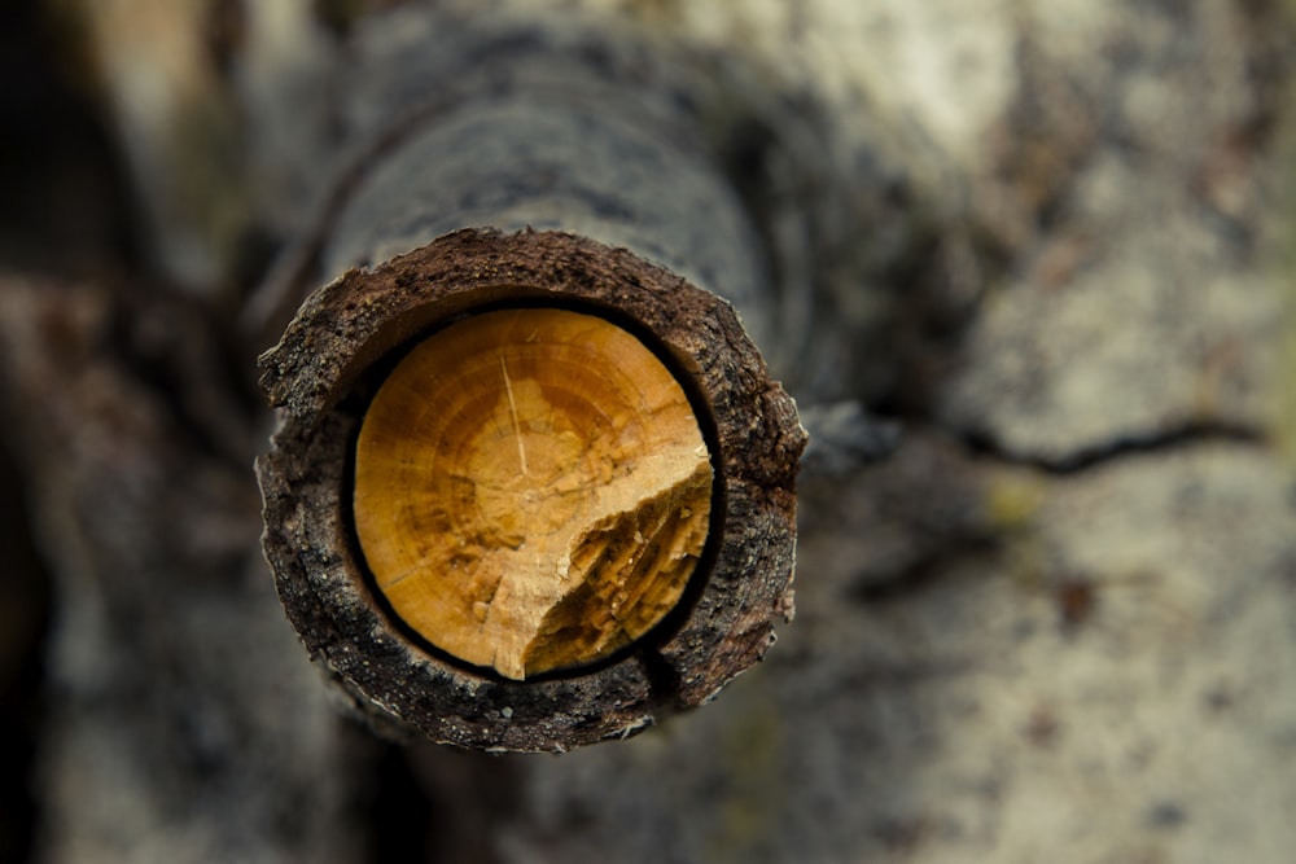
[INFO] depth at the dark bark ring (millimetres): 103
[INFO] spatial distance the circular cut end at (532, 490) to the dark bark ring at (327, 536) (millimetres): 13
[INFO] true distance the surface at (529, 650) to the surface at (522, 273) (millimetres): 24
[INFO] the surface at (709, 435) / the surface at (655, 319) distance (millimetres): 8
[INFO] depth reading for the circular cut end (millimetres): 105
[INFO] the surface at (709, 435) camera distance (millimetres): 105
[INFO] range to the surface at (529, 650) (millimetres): 103
